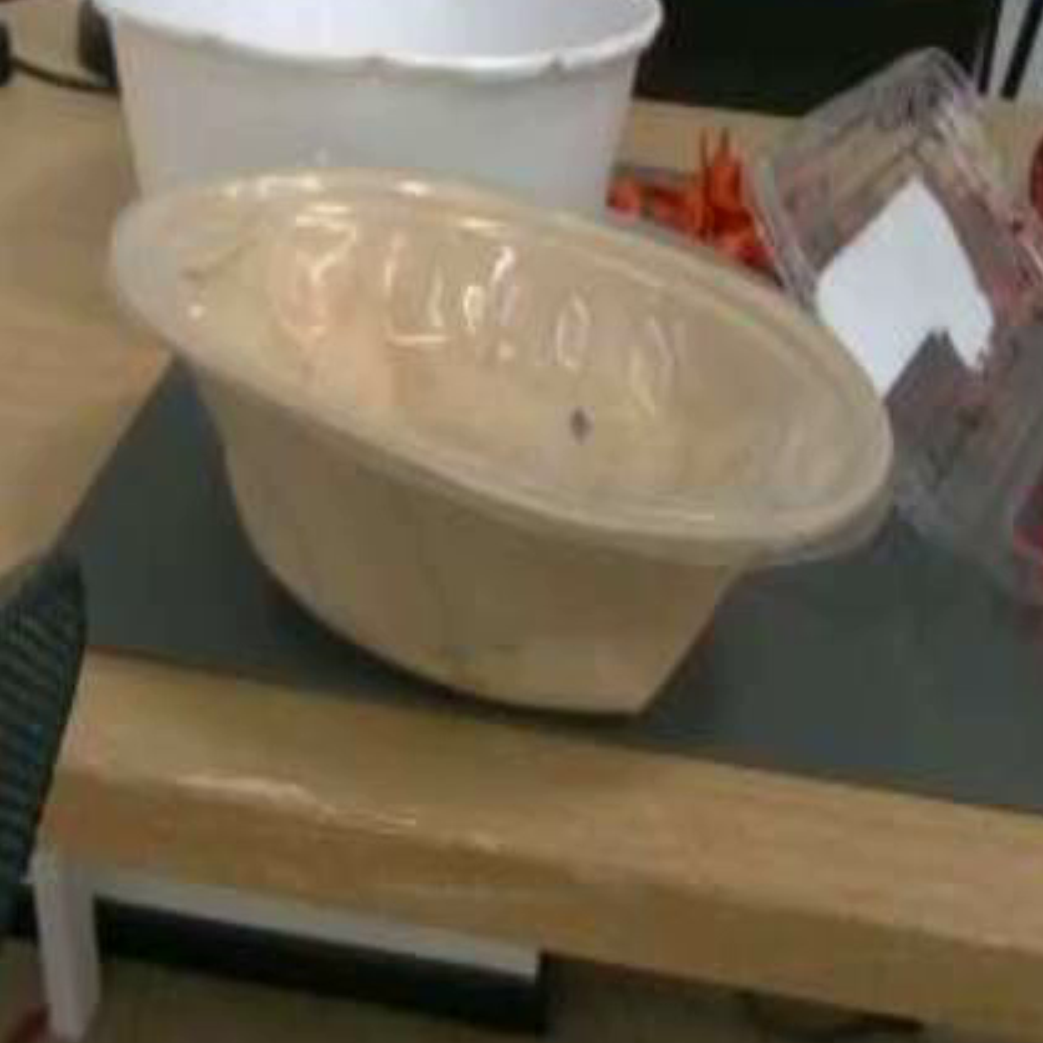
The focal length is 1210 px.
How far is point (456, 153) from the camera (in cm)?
38.7
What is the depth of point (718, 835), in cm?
26.7
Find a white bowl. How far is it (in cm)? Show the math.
Pixel: (496, 80)
Endpoints: (115, 48), (632, 68)
Apparent size = √((632 − 115)² + (68 − 48)²) = 517 px
Real size ≈ 17.4 cm
Distance from the camera = focal length × real size ÷ apparent size = 1210 × 17.4 ÷ 517 = 40.7 cm
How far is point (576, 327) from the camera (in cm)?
34.4
